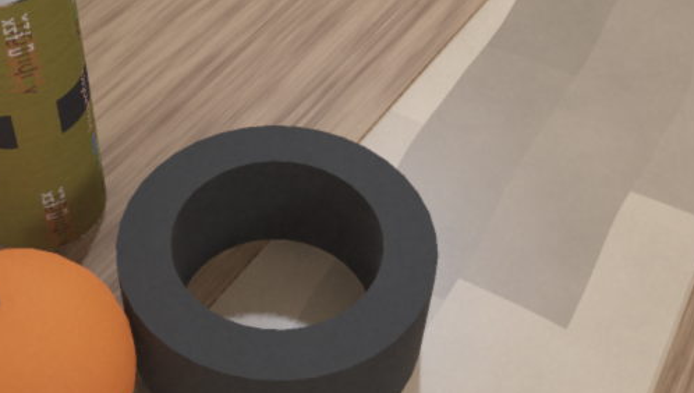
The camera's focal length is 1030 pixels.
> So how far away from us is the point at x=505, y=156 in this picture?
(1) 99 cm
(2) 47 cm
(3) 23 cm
2
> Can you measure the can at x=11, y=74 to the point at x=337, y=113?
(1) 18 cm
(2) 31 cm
1
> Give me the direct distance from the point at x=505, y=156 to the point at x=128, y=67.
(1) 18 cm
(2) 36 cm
1
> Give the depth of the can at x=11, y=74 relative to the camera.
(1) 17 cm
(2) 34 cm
2
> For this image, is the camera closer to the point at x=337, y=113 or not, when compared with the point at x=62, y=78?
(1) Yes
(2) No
2
